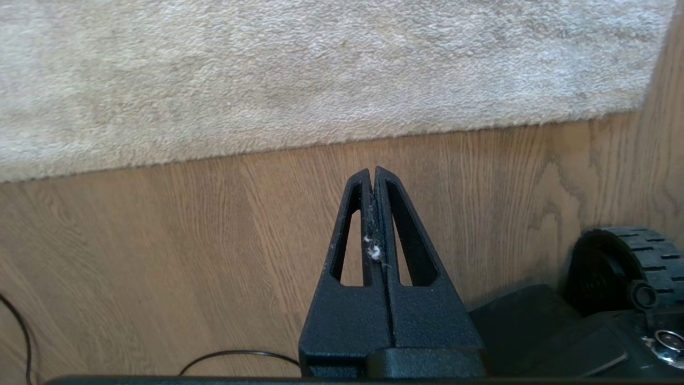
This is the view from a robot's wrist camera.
Estimate how far from the lens the spot at (x=282, y=289) is. In centimetres, please. approx. 54.6 centimetres
For the spot at (x=155, y=313) and the spot at (x=220, y=74), whose distance to the camera is larger? the spot at (x=155, y=313)
Which sits in front relative to the camera, the spot at (x=455, y=267) or the spot at (x=160, y=114)? the spot at (x=160, y=114)
Check: the spot at (x=76, y=70) nearer than 80 centimetres to camera? (yes/no) yes
Along the viewing direction, how far away is the spot at (x=113, y=57) (centimetres)? approx. 37.8 centimetres
